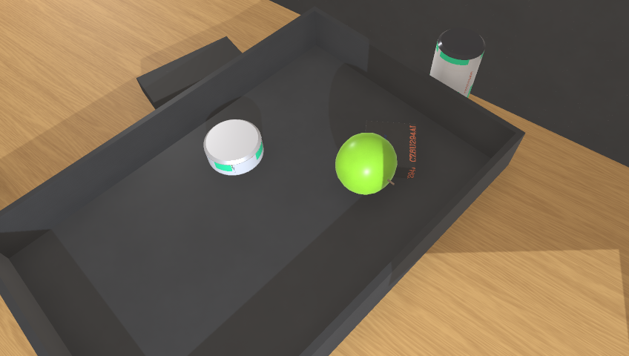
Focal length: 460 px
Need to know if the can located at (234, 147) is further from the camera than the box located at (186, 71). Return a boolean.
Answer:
false
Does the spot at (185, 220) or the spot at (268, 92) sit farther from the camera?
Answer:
the spot at (268, 92)
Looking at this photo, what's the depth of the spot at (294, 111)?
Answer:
29.3 in
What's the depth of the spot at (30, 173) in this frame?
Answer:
27.5 in
